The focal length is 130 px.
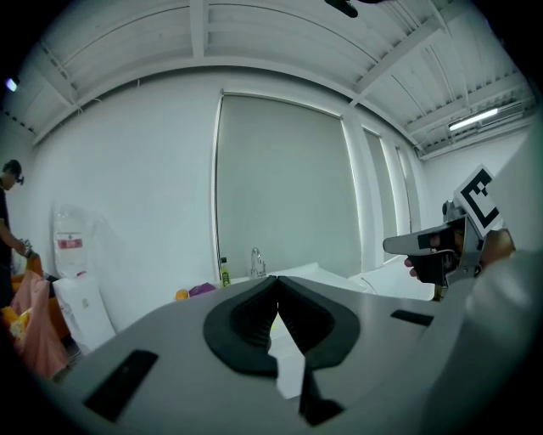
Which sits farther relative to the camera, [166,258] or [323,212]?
[323,212]

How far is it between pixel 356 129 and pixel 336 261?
5.352 ft

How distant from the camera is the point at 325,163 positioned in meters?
1.210

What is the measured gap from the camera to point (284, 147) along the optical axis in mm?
1085

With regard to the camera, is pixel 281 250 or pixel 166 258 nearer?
pixel 166 258

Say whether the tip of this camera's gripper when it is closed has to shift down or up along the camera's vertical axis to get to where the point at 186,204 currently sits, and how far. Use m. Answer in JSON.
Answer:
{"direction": "up", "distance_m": 0.125}

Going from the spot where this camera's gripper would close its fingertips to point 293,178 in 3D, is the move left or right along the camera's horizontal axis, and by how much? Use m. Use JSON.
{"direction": "right", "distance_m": 0.165}

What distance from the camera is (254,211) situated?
96.1 centimetres

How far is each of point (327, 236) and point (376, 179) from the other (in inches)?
39.41

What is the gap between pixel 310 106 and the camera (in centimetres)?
121.9

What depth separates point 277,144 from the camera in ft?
3.497

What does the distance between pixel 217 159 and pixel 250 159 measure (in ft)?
0.863

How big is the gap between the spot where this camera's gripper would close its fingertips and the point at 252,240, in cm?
85.6

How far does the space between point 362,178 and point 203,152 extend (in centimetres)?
161.0

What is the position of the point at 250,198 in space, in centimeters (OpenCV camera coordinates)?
(-17.2, -13.2, 96.2)

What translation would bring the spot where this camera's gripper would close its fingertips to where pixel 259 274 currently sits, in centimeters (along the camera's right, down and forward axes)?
(-9.6, 31.7, 64.6)

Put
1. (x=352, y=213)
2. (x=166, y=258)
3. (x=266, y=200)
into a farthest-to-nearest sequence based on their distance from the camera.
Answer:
(x=352, y=213) → (x=266, y=200) → (x=166, y=258)

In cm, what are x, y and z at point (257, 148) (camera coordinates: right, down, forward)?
(-13.3, -57.3, 101.0)

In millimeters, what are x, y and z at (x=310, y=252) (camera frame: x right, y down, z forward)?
(331, 326, 1076)

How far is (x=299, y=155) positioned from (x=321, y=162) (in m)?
0.244

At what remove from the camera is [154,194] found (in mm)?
654

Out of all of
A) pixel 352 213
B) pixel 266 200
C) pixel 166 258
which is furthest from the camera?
pixel 352 213

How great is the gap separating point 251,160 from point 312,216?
70.8 cm

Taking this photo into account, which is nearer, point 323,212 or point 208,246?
point 208,246

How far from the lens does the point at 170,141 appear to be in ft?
2.269

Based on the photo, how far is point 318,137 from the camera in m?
1.220

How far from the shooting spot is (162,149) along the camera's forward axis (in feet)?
2.214
